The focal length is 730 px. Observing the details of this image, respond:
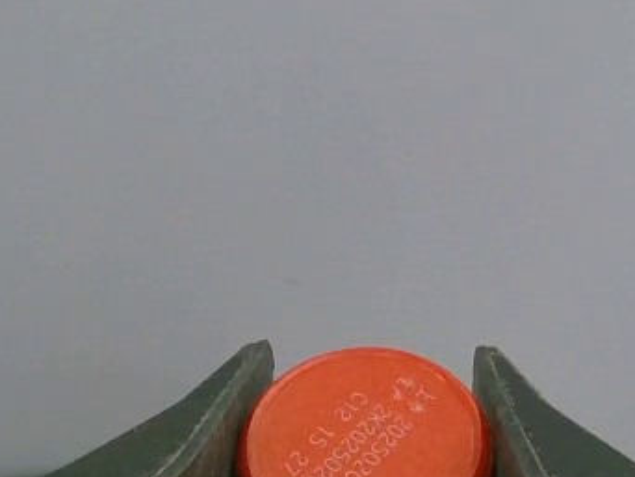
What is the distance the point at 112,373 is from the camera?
54.0cm

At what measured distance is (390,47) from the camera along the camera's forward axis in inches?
20.15

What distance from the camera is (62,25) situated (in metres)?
0.464

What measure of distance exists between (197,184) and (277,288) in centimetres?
9.7

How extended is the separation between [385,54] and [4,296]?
304mm

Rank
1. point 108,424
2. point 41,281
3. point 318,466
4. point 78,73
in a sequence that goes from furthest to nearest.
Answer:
point 108,424 > point 41,281 > point 78,73 > point 318,466

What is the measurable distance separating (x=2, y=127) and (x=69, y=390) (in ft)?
0.616

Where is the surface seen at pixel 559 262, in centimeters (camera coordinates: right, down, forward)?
(20.4, 2.0, 59.5)

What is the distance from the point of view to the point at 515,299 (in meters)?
0.596

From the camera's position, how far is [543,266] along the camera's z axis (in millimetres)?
592

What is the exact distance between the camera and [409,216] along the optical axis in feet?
1.818

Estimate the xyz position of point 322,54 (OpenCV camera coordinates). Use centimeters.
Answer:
(0.4, -12.5, 50.4)

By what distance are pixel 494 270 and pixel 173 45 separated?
0.296 metres

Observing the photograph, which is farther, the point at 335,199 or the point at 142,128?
the point at 335,199

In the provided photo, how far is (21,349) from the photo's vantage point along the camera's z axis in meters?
0.520

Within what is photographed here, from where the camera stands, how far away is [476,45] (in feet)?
1.717

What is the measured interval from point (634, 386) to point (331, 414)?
0.627m

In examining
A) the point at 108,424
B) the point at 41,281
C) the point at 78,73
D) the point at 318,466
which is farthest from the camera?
the point at 108,424

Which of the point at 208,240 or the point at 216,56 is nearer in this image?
the point at 216,56

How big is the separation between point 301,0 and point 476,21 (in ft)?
0.415

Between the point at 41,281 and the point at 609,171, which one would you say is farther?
the point at 609,171

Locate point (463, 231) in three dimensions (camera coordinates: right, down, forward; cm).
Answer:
(11.5, -0.6, 56.7)

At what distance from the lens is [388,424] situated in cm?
10.9
